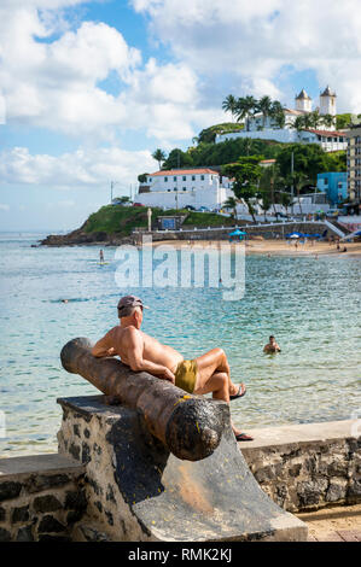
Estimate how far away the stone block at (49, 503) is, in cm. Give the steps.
Opposite edges: (33, 506), (61, 503)
Actual span ≈ 19.9 cm
Apparent span = √((61 - 33)² + (506 - 503)²) = 28 px
Focal length ≈ 630 px
Distance from the camera = focal length × actual span / apparent span = 630 × 19.9 / 28 = 447.8 cm
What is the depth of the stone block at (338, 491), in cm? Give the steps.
Opposite edges: (334, 477), (334, 501)
Actual span ≈ 20.9 cm
Apparent span = 501 - 477 = 24 px
Distance from the camera = focal length × actual span / apparent span = 630 × 20.9 / 24 = 548.6 cm
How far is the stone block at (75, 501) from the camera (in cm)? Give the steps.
Opposite edges: (64, 501), (86, 501)
Actual span ≈ 15.2 cm
Apparent span = 86 - 64 = 22 px
Distance from the camera = focal length × actual span / apparent span = 630 × 15.2 / 22 = 435.3 cm
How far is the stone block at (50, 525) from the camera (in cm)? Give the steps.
Opposite edges: (38, 528), (65, 528)
Actual span ≈ 19.1 cm
Apparent span = 65 - 38 = 27 px
Distance from the camera = focal length × actual span / apparent span = 630 × 19.1 / 27 = 445.7 cm
